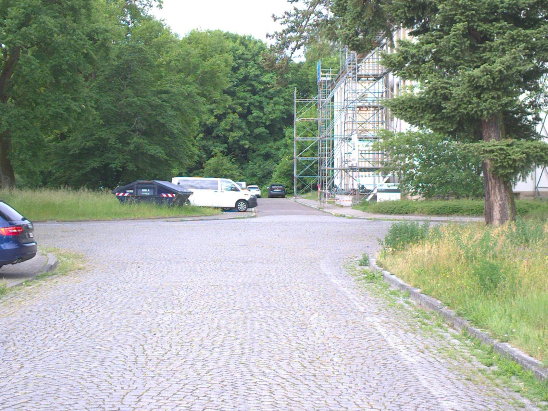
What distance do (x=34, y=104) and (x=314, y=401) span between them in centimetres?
6769

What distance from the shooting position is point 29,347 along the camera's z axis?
11011 mm

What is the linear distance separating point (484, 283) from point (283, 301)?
2687 millimetres

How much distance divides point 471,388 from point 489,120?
1792cm

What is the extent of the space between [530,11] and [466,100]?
240 centimetres

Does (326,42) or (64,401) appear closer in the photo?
(64,401)

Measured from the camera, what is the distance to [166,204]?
5469 centimetres

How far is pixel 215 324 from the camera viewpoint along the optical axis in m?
13.2

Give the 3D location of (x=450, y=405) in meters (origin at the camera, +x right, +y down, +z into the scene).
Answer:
(1.31, 1.47, 8.71)

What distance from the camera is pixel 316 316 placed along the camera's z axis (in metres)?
14.3

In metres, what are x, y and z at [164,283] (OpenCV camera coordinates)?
(-1.78, 1.26, 19.13)

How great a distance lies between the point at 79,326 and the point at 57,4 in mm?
59360

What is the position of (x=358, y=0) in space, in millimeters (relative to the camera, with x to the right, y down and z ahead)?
(2094, -5066, 29231)

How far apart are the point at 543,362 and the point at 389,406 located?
2.14 m

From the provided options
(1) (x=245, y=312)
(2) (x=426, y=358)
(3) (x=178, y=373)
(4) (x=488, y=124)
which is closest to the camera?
(3) (x=178, y=373)

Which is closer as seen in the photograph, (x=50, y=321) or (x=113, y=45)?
(x=50, y=321)

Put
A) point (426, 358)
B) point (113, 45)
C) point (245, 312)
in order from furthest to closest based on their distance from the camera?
point (113, 45) → point (245, 312) → point (426, 358)

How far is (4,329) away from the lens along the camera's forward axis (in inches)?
499

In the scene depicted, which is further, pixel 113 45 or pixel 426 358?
pixel 113 45

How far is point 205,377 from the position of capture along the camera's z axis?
30.6ft

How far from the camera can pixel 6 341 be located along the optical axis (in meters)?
11.7

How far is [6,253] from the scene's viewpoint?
64.6 feet

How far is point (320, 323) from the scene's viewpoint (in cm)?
1349
